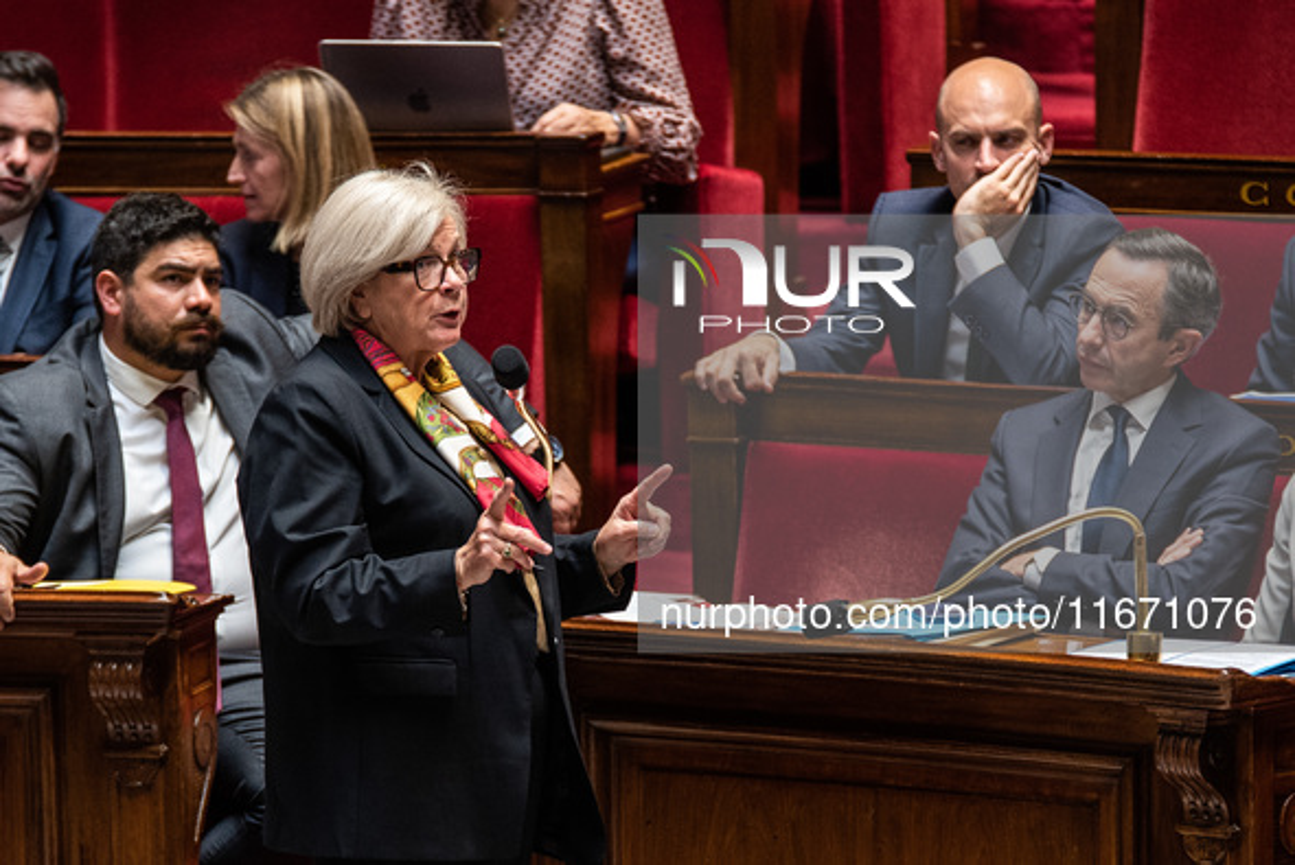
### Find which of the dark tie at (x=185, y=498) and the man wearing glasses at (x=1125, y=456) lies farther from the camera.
The dark tie

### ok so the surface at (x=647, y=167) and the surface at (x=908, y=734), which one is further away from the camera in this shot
The surface at (x=647, y=167)

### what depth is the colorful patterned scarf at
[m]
~3.93 metres

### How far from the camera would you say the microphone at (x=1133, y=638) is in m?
~3.96 metres

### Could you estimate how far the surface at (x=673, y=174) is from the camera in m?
~6.05 metres

